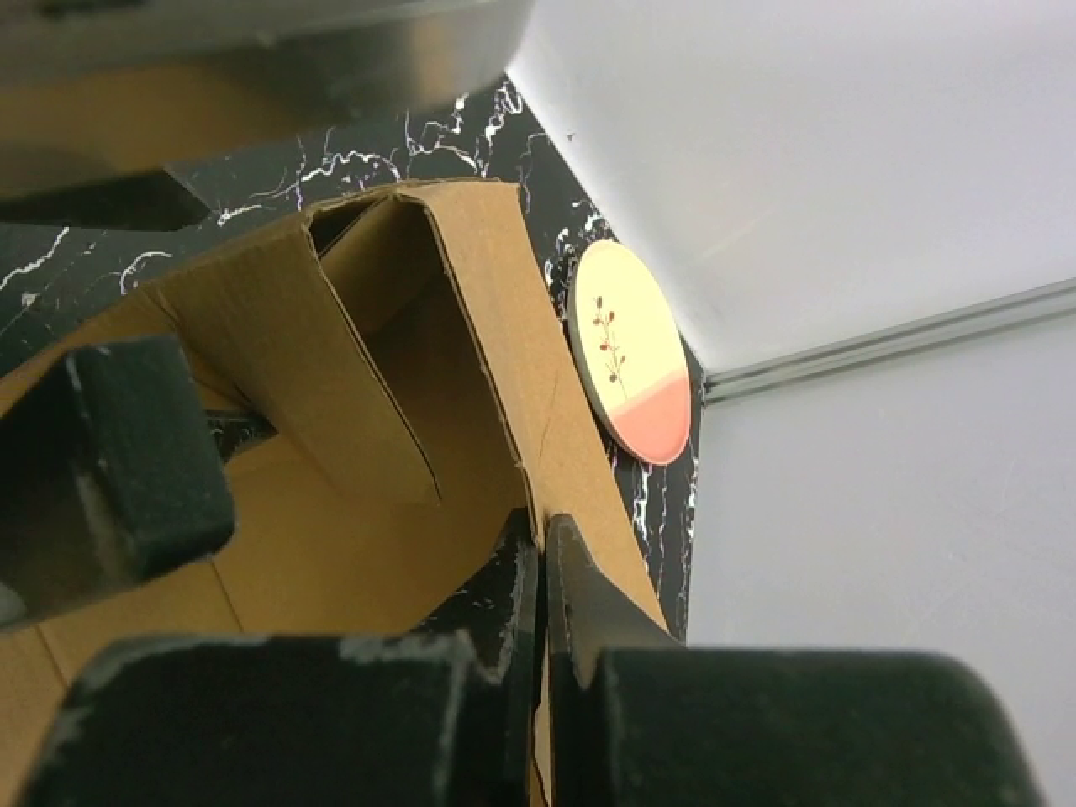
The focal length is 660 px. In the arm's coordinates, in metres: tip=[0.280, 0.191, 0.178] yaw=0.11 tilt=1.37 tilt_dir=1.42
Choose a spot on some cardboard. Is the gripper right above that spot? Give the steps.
Cardboard: at (311, 315)
Spot straight below the gripper: (195, 567)
Offset right in the picture ≈ -0.056 m (as if seen from straight overhead; perspective puts the point's pixel right of the landing spot)
Offset up in the picture ≈ 0.025 m
Picture right, in the arm's axes = (cos(yaw), sin(yaw)) = (cos(0.11), sin(0.11)) = (0.994, 0.110)
Picture up, in the arm's axes = (-sin(yaw), cos(yaw)) = (-0.110, 0.994)
Move = offset right × picture right + offset up × picture up = -0.056 × (0.994, 0.110) + 0.025 × (-0.110, 0.994) = (-0.058, 0.019) m
New position = tip + move = (0.280, 0.191) + (-0.058, 0.019) = (0.222, 0.210) m
Length of the move = √((-0.058)² + 0.019²) = 0.061 m
Lined up (within 0.02 m)? 0.061 ≥ 0.02, so no
